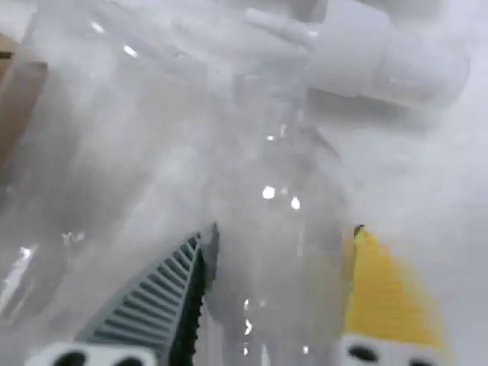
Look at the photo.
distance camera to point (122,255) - 0.136 m
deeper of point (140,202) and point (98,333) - Point (140,202)
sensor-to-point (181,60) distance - 0.116 m
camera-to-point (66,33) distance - 0.116 m
